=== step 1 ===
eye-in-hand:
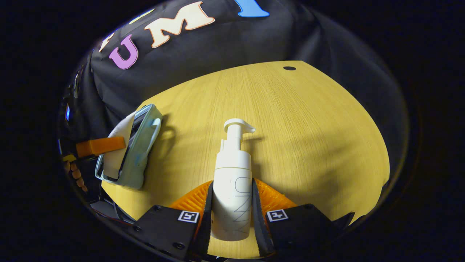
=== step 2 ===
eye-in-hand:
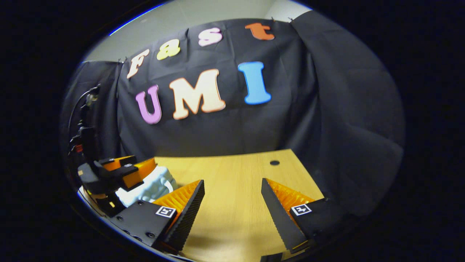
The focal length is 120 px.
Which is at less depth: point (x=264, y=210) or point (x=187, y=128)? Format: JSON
{"answer": "point (x=264, y=210)"}
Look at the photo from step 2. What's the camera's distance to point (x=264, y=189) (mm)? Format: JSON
{"answer_mm": 133}
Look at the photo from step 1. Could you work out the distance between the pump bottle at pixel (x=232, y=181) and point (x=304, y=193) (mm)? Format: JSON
{"answer_mm": 127}
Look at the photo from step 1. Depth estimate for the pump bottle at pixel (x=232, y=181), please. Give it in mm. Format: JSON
{"answer_mm": 117}
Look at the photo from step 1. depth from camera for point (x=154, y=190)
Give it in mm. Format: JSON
{"answer_mm": 211}
